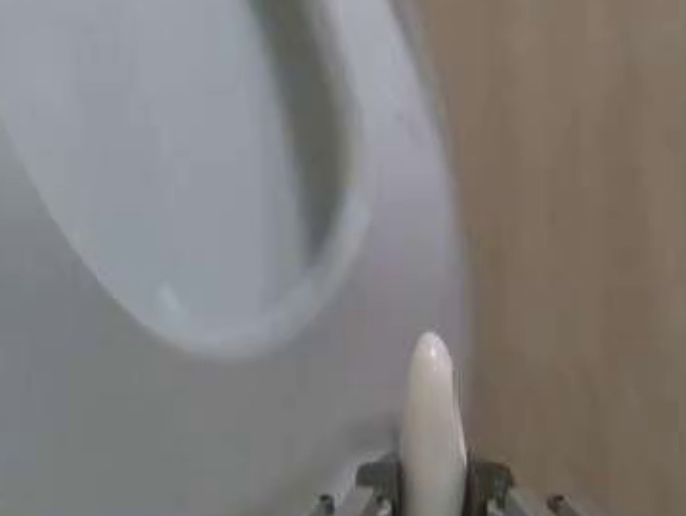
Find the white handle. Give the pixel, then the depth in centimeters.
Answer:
(430, 427), 19.0 centimeters

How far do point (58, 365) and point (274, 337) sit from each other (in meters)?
0.097

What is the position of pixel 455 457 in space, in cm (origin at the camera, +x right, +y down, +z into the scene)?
(3.4, 4.7, 18.7)

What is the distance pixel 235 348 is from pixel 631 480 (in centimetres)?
48.4

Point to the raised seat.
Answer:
(79, 203)

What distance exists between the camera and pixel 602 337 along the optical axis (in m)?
0.634

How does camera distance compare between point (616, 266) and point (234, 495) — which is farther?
point (616, 266)

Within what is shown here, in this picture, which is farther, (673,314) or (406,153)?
(673,314)

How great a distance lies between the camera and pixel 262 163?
15.15 inches

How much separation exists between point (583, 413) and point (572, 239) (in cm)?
14.5

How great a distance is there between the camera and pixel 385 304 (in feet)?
1.178

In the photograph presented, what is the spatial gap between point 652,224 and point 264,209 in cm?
43.3

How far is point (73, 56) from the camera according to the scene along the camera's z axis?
0.319m

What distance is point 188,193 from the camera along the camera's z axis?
344 millimetres

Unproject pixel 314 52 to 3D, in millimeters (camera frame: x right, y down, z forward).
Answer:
(-19, -98, 400)

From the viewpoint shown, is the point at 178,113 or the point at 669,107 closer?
the point at 178,113

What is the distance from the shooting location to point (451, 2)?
81.8 cm

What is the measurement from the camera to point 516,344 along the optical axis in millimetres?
703

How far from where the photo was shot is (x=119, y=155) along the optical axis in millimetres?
322
